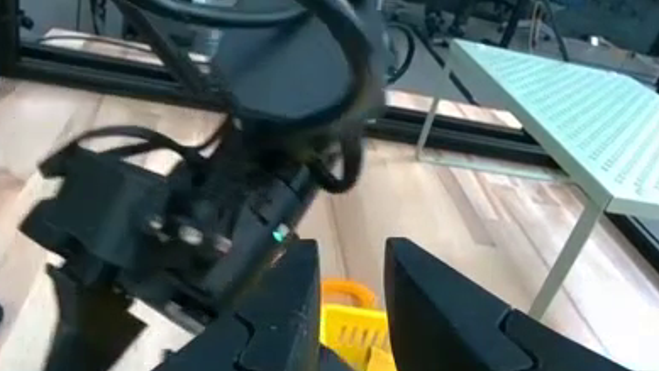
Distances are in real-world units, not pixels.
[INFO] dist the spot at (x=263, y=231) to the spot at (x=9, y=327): 20.4 cm.
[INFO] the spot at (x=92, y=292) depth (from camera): 25.0 cm.
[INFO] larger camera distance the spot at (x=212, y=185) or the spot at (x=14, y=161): The spot at (x=14, y=161).
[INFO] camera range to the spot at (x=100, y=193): 20.6 cm.
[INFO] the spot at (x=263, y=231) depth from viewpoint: 24.3 cm.
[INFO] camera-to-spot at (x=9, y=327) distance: 33.5 cm.
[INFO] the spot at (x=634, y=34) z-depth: 399.0 cm.
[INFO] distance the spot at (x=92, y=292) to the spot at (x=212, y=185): 8.7 cm.
